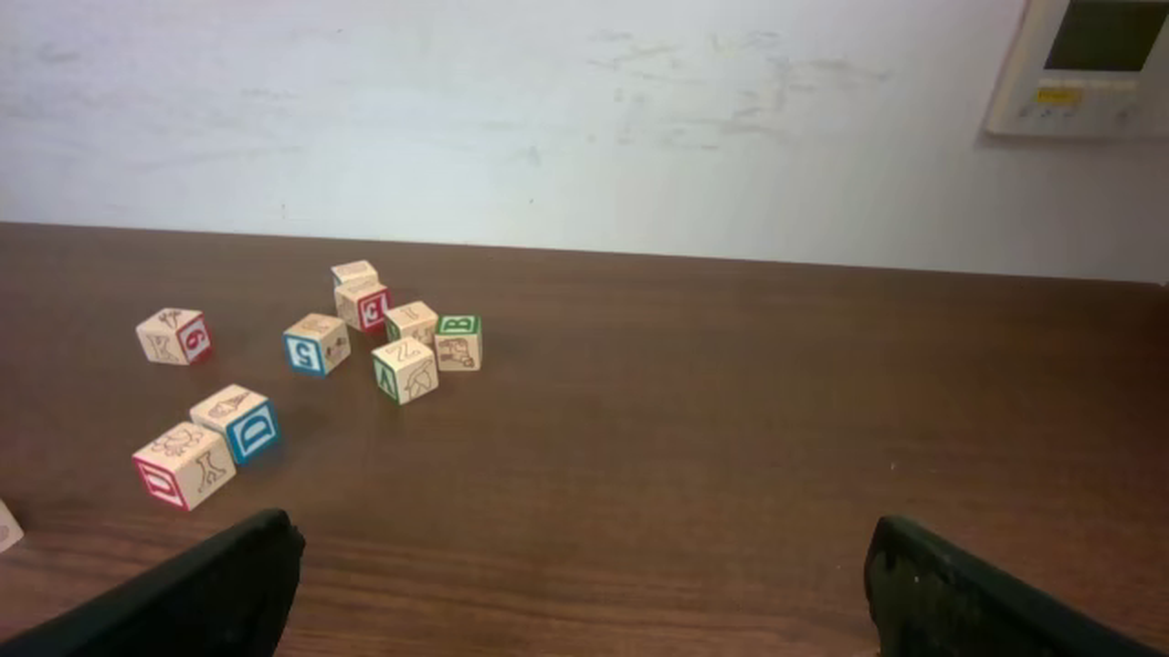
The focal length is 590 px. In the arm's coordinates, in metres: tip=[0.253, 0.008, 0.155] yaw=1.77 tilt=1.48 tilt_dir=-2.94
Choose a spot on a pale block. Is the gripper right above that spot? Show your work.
Pale block: at (185, 464)
Going straight down, the gripper lands: below the image
Error right in the image ≈ -0.199 m
Error up in the image ≈ 0.158 m
Image right, in the arm's axes = (cos(yaw), sin(yaw)) = (cos(1.77), sin(1.77)) = (-0.198, 0.980)
Image up, in the arm's axes = (-sin(yaw), cos(yaw)) = (-0.980, -0.198)
Move = error right × image right + error up × image up = -0.199 × (-0.198, 0.980) + 0.158 × (-0.980, -0.198) = (-0.115, -0.226) m
Goal = tip + move = (0.253, 0.008) + (-0.115, -0.226) = (0.138, -0.218) m
Distance to move = √((-0.115)² + (-0.226)²) = 0.254 m
Lined up (within 0.02 m)? 0.254 ≥ 0.02, so no
